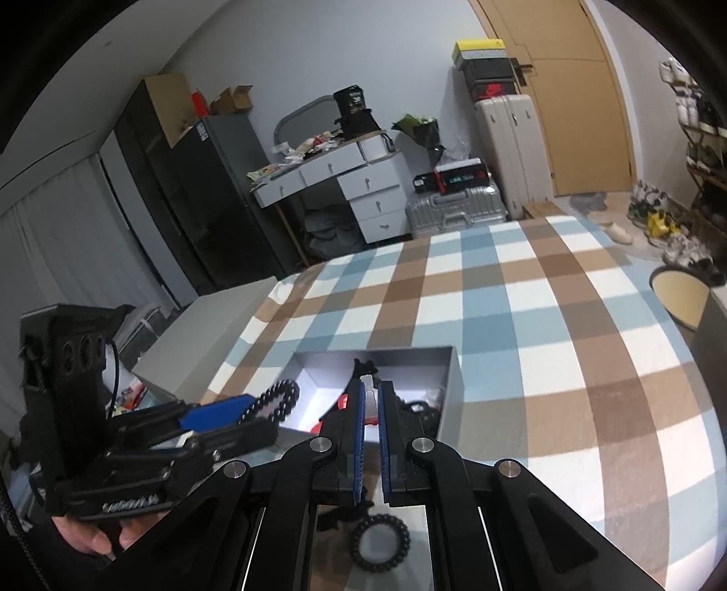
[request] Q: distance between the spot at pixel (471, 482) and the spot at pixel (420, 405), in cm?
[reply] Approximately 14.9 cm.
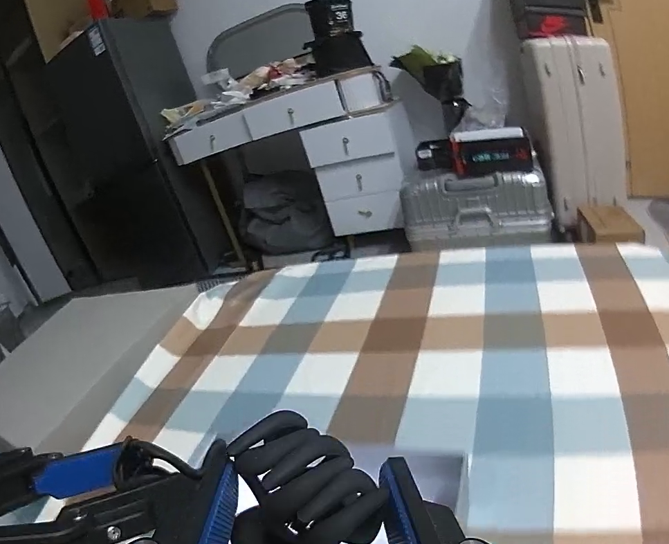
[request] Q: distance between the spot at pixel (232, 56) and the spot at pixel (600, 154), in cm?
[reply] Approximately 164.0 cm.
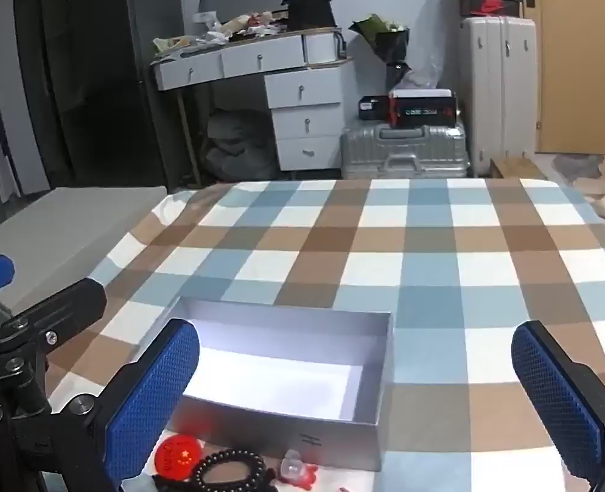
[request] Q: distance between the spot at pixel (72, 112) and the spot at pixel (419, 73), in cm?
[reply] Approximately 203.4 cm.
